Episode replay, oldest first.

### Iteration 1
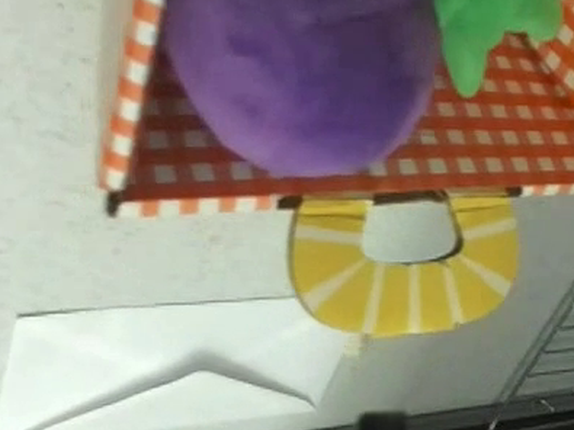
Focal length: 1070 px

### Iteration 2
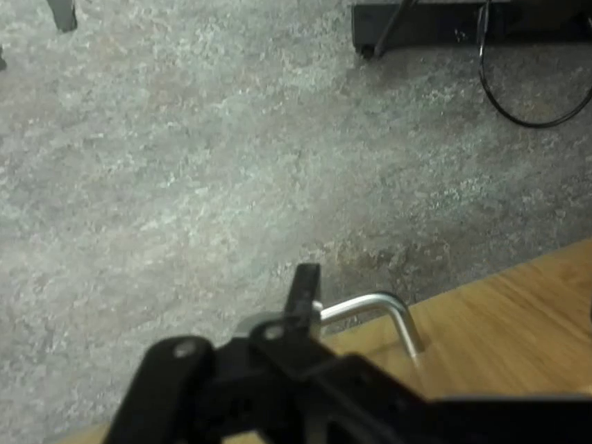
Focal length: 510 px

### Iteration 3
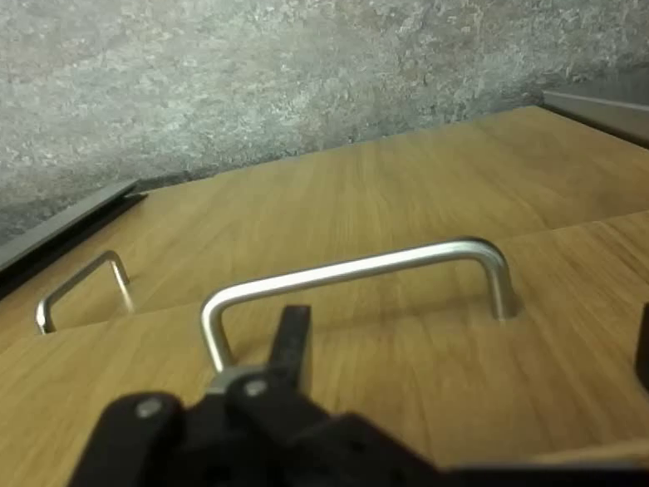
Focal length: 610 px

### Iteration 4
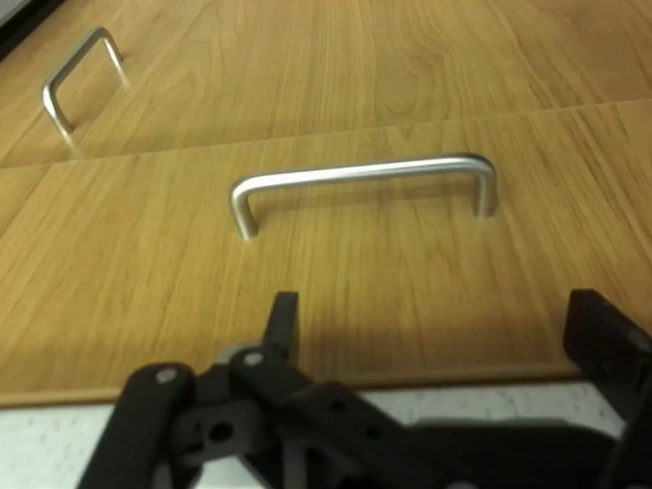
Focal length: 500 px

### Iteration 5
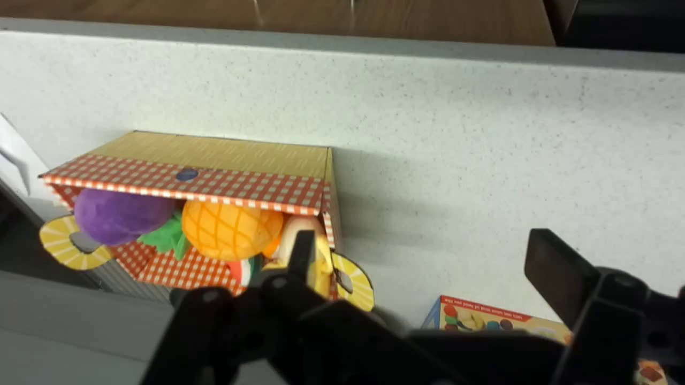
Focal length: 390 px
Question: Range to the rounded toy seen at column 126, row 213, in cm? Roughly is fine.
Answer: ~36 cm

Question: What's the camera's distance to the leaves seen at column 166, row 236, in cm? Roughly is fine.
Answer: ~44 cm

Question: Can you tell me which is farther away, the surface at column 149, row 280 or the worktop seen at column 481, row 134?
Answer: the surface at column 149, row 280

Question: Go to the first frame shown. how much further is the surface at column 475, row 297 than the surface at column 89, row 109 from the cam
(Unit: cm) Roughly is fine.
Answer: ~13 cm

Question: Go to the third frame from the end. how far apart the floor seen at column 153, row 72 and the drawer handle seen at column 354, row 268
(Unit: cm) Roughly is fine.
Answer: ~78 cm

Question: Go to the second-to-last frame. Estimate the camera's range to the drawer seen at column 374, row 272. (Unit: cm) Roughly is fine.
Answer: ~21 cm

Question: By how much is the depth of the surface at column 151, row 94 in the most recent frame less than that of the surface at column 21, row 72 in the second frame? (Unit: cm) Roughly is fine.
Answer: 63 cm

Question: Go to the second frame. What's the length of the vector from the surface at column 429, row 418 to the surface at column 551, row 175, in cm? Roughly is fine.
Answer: ~95 cm

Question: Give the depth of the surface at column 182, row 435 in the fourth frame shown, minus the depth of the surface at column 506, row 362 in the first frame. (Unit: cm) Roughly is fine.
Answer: -54 cm

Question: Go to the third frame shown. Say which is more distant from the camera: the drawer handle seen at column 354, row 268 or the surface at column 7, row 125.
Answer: the surface at column 7, row 125

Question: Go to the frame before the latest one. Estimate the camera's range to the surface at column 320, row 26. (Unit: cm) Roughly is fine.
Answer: ~39 cm

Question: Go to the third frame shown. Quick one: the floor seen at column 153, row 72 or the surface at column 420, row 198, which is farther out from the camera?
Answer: the floor seen at column 153, row 72

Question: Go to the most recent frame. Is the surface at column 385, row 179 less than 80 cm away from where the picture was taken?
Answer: yes

